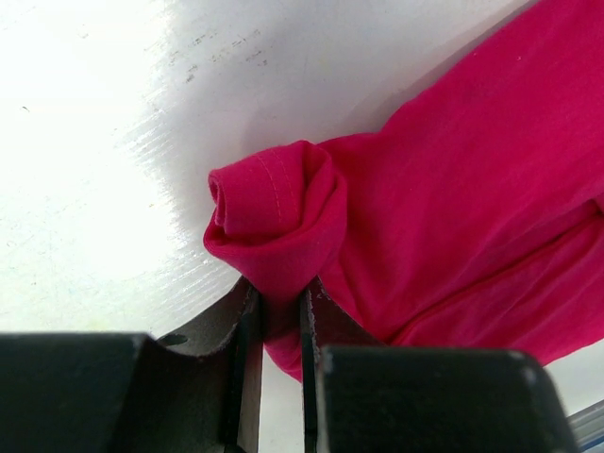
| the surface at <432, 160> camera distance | 5.6 inches. |
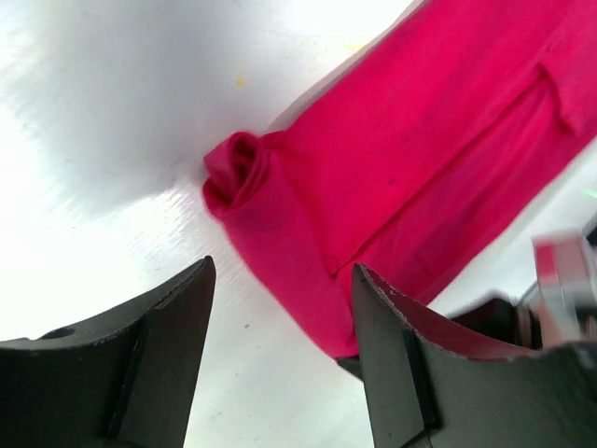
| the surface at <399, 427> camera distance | 3.2 inches. |
